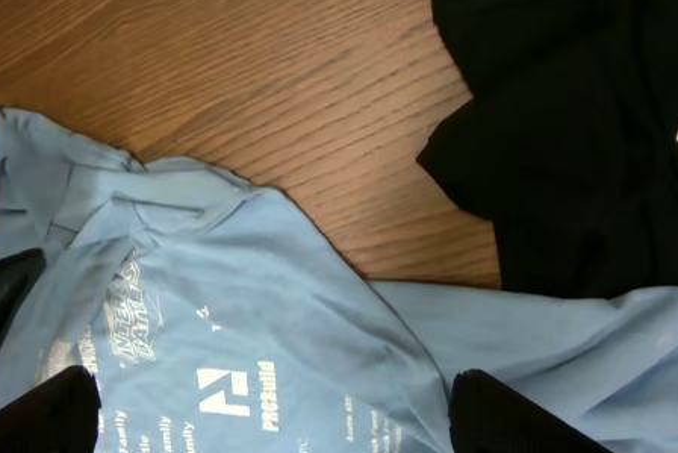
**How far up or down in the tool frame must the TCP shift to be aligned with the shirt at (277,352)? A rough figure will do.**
Move the gripper 0.18 metres down.

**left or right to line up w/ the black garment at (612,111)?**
My answer: right.

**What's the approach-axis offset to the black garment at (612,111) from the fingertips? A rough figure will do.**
0.19 metres from the fingertips.

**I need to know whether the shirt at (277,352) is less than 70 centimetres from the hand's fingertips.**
Yes

